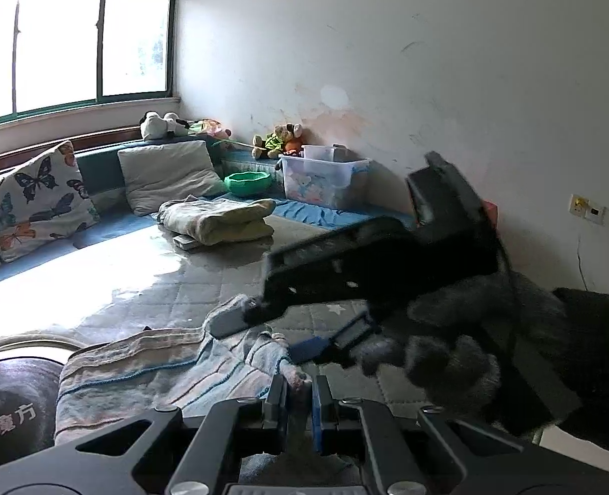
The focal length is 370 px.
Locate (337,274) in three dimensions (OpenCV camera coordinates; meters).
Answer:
(0.018, 0.015, 0.208)

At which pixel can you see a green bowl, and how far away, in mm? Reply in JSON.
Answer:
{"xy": [249, 183], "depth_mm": 2076}

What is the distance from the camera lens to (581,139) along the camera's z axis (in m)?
1.30

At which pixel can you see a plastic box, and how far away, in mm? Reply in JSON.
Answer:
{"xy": [327, 183], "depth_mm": 1921}

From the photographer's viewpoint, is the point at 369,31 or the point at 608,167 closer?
the point at 608,167

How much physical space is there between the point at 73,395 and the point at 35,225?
1.71 m

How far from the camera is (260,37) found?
224.7 centimetres

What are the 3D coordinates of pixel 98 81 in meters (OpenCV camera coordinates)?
(-1.607, -1.375, 2.452)

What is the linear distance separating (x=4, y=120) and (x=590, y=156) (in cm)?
351.6

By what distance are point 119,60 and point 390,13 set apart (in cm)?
214.1

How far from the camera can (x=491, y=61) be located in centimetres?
146.8

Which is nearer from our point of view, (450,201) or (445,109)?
(450,201)

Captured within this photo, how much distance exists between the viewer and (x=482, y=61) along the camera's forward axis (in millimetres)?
1491

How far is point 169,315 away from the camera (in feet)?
1.35

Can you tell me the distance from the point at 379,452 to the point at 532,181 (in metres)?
1.82

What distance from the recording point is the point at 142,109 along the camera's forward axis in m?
2.73

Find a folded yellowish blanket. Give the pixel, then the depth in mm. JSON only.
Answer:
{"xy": [221, 223], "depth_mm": 603}

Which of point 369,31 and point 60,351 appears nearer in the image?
point 60,351

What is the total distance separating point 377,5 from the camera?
1711 millimetres

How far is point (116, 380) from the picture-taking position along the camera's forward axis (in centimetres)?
26.6
